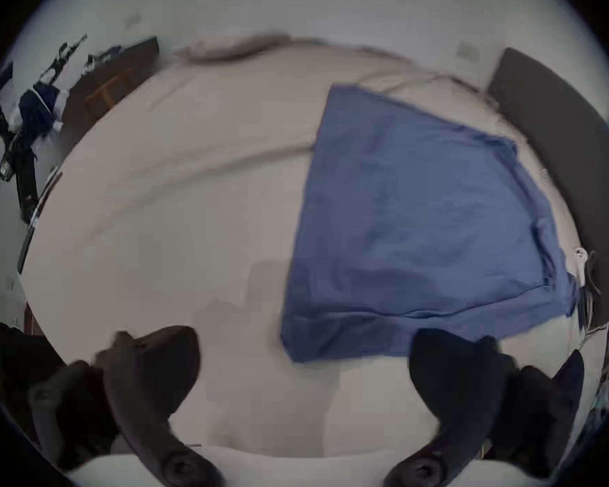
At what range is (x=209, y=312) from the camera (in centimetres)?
15.3

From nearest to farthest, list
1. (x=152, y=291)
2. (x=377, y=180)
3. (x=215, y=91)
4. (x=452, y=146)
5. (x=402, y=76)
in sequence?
1. (x=152, y=291)
2. (x=377, y=180)
3. (x=452, y=146)
4. (x=215, y=91)
5. (x=402, y=76)

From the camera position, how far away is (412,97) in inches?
13.92

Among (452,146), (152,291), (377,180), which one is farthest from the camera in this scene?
(452,146)

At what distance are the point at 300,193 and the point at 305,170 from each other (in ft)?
0.12

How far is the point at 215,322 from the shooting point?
0.494 feet

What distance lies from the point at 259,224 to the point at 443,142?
339 millimetres

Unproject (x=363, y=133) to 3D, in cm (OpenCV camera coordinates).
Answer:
(8.5, -15.9, 24.8)

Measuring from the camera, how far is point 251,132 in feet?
0.82

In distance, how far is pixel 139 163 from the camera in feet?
0.76

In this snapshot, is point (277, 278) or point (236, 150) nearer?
point (277, 278)

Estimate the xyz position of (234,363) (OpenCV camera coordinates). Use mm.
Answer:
(-58, 100, 139)

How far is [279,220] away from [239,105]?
0.28 metres

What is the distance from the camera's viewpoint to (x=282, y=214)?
0.19 meters

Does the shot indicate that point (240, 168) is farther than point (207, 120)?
No

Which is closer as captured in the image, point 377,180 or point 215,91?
point 377,180

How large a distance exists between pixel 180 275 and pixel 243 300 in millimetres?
69

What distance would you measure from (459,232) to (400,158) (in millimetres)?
125

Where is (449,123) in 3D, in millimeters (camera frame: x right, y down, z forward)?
(322, -264, 303)

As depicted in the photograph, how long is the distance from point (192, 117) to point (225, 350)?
0.38 m

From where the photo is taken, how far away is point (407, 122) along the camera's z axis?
27.9 centimetres

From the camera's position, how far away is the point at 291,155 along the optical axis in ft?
0.74

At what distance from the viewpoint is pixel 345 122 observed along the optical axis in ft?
0.86
